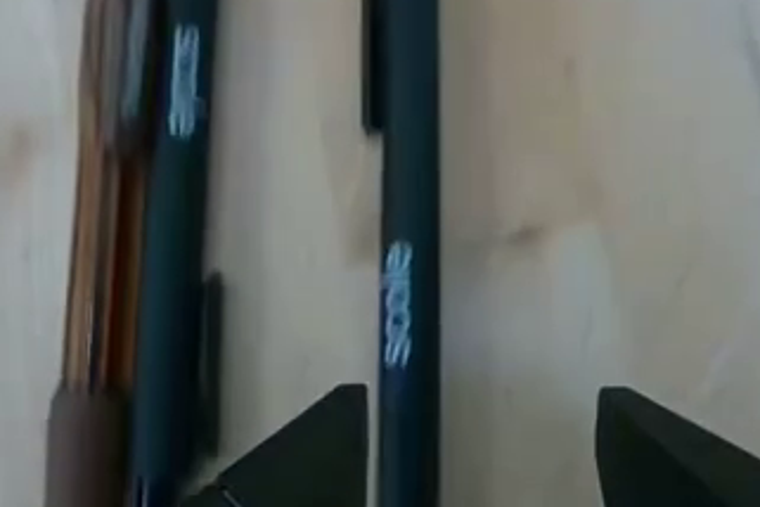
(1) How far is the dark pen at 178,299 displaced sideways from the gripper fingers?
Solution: 0.05 m left, roughly.
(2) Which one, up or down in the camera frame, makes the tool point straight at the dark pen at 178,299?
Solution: Direction: up.
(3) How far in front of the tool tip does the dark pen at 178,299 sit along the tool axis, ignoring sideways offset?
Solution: Around 0.02 m to go.
